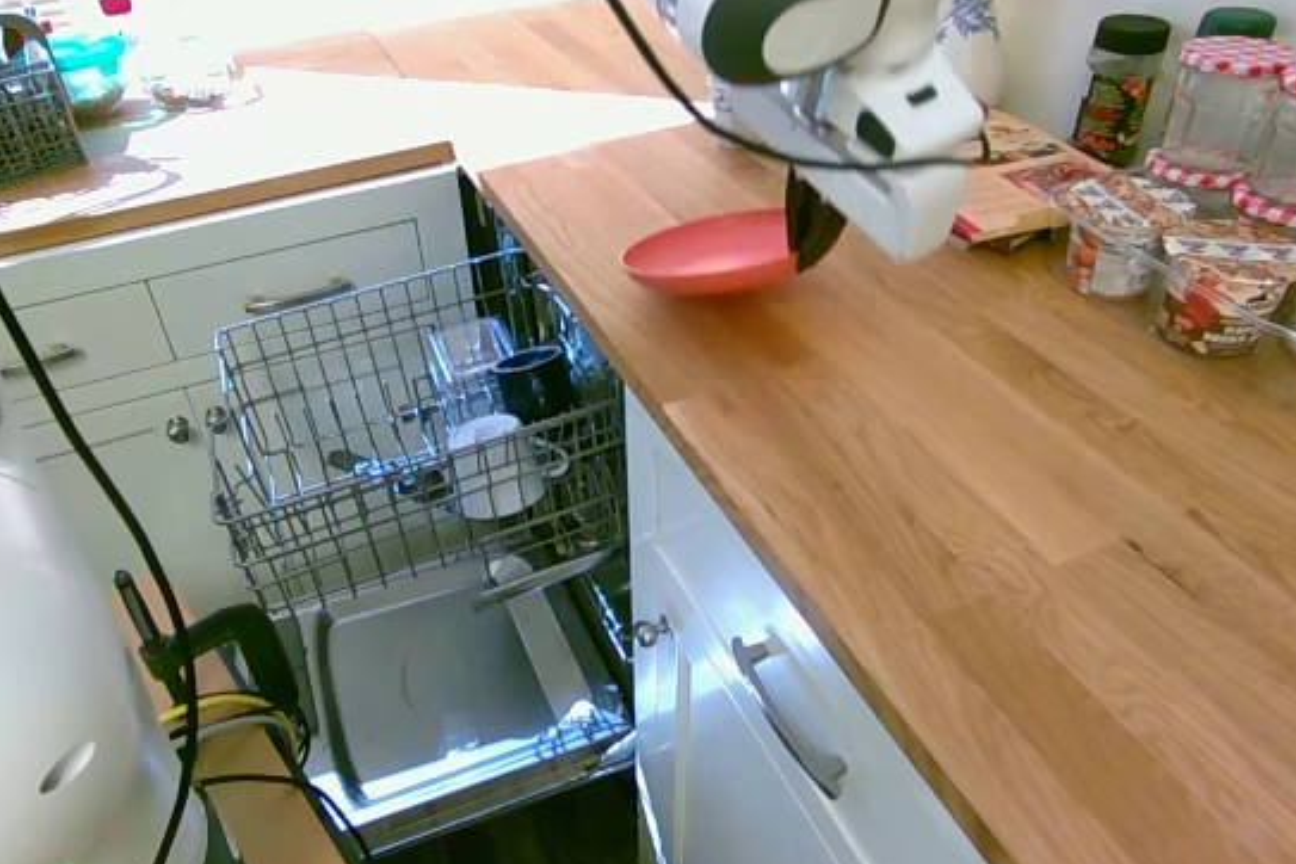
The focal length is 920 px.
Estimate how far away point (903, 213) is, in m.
0.570
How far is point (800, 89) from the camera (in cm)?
57.5
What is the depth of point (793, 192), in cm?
68.8
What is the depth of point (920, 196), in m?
0.556
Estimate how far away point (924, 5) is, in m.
0.520
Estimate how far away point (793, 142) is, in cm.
64.9
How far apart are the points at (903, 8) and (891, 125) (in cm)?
6.4
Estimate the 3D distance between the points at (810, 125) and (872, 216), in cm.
7.7
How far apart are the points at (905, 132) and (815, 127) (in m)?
0.098
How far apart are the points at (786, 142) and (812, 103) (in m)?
0.082
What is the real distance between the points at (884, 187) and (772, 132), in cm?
11.0
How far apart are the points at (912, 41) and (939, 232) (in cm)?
12.3
